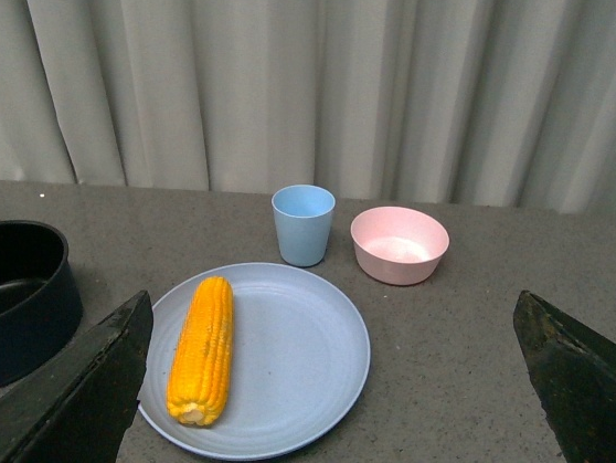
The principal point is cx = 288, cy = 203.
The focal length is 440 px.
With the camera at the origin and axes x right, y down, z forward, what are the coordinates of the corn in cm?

(-7.4, 14.5, 35.7)

